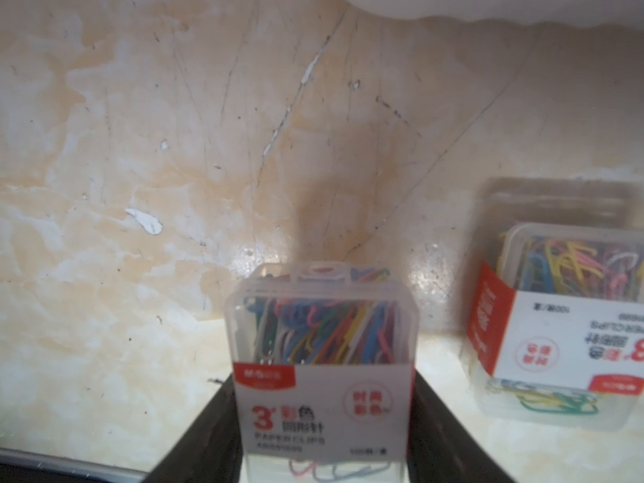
d_depth(the surface at (114, 345), the surface at (342, 182))	0.037 metres.
the surface at (558, 250) distance from viewpoint	0.087 metres.
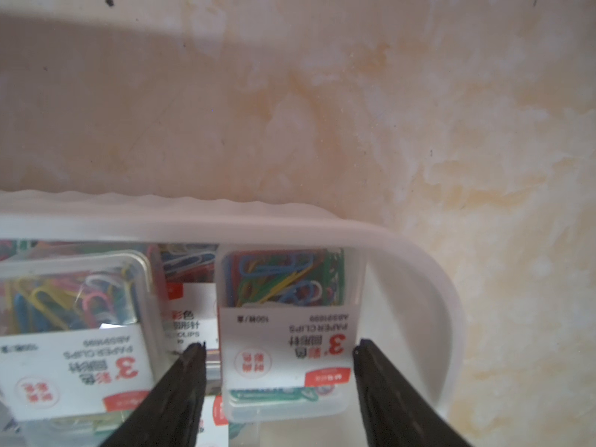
the surface at (211, 69) distance from viewpoint	0.106 metres.
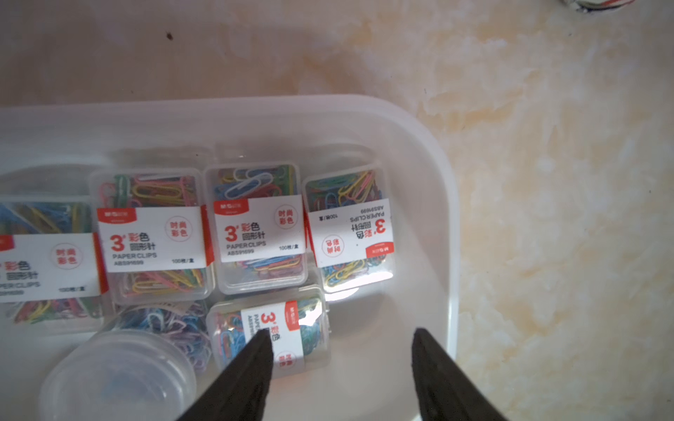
the surface at (303, 16) distance from viewpoint	0.140 metres.
